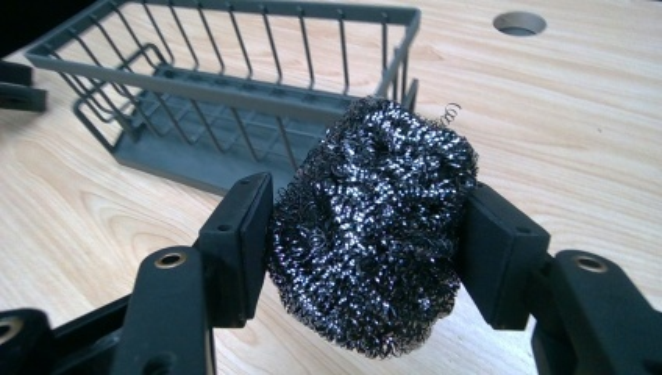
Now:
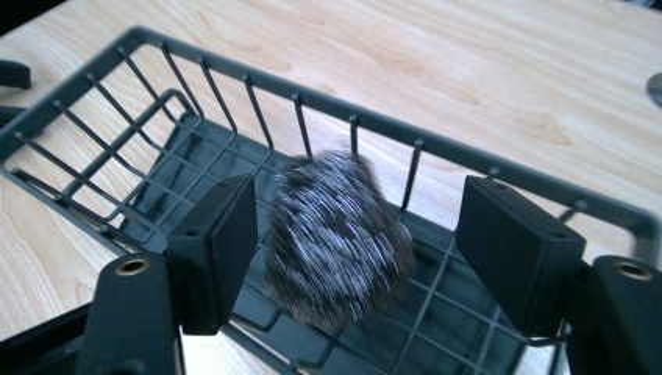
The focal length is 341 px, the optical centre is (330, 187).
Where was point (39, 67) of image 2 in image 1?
[38, 73]
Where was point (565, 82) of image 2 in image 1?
[439, 26]
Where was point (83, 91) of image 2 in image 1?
[89, 27]
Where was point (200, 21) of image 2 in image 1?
[169, 27]
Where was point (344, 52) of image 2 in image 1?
[280, 31]
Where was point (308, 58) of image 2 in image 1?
[254, 38]
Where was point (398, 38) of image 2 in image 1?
hidden
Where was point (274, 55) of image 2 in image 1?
[227, 40]
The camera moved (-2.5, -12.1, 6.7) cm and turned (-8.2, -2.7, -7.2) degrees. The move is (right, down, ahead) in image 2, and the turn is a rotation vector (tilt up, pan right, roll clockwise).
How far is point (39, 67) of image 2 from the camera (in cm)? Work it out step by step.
In image 1: (38, 73)
Lens distortion: small
With the camera's turn undone = (38, 73) rotated by (8.2, 2.7, 7.2) degrees = (66, -15)
Disparity in y = -15 − 67 = -82 px
Pixels from centre = -15 − 187 = -202 px
Depth = (focal length × move down − pixels from centre × move ahead) ÷ disparity = (341 × (-12.1) − (-202) × 6.7) ÷ (-82) = (-4126.1 − (-1353.4)) ÷ (-82) = -2772.7 ÷ (-82) = 33.8 cm
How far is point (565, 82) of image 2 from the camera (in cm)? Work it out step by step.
In image 1: (439, 26)
Lens distortion: small
With the camera's turn undone = (439, 26) rotated by (8.2, 2.7, 7.2) degrees = (491, -24)
Disparity in y = -24 − 82 = -106 px
Pixels from centre = -24 − 187 = -211 px
Depth = (focal length × move down − pixels from centre × move ahead) ÷ disparity = (341 × (-12.1) − (-211) × 6.7) ÷ (-106) = (-4126.1 − (-1413.7)) ÷ (-106) = -2712.4 ÷ (-106) = 25.6 cm
